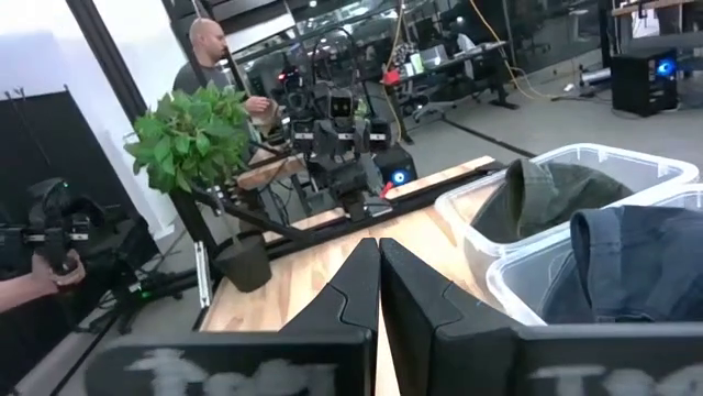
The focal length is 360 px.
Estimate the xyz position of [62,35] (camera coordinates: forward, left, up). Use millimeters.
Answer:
(2924, 2389, 1324)

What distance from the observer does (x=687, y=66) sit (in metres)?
2.79

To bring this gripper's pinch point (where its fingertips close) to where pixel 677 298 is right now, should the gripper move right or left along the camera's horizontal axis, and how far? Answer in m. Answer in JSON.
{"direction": "right", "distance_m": 0.263}

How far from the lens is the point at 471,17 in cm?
443.9

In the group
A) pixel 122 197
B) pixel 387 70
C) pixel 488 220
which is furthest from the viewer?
pixel 387 70

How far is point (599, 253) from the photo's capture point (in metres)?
0.33

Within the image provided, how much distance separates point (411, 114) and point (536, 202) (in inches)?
182.48

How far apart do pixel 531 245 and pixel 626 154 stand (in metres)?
0.23

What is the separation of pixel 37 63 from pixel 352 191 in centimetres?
324.0

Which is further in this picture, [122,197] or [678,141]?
[122,197]

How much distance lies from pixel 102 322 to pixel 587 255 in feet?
10.99

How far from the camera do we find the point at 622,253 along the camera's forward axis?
0.33 metres

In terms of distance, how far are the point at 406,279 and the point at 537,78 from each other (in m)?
5.26

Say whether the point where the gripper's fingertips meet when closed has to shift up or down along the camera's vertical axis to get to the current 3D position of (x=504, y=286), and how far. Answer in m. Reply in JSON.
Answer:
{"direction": "down", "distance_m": 0.065}

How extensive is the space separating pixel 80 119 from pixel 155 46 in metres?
0.95

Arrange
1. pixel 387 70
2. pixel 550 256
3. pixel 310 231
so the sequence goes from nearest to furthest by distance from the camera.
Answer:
pixel 550 256 → pixel 310 231 → pixel 387 70

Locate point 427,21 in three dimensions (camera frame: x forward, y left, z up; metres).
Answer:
(4.503, -0.993, 2.209)

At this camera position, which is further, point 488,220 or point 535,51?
point 535,51

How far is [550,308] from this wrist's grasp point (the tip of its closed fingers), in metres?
0.32

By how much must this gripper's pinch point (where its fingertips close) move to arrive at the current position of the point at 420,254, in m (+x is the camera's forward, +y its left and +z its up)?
(0.577, -0.125, -0.095)

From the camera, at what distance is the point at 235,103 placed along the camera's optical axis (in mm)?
673

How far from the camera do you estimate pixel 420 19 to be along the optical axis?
4507 millimetres

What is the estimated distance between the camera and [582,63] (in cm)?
427.4

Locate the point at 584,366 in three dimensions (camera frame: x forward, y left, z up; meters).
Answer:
(0.034, -0.023, -0.017)

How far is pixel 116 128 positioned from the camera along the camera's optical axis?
324.9 centimetres

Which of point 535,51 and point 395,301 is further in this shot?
point 535,51

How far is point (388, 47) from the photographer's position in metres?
4.62
